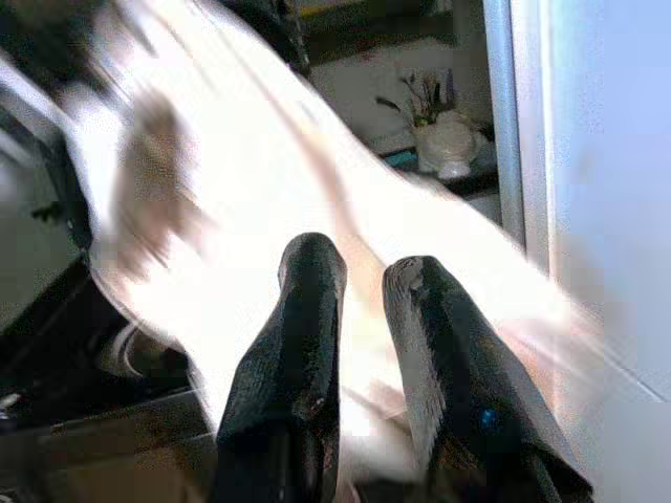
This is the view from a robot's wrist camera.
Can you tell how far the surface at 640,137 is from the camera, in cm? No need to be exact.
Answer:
24 centimetres.
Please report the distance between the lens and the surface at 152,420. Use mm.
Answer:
447 millimetres.
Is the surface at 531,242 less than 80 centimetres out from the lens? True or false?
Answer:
True.
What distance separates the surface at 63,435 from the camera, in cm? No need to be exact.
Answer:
45 centimetres.
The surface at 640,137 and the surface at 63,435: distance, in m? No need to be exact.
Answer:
0.57 metres.
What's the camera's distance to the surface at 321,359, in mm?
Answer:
62 millimetres.
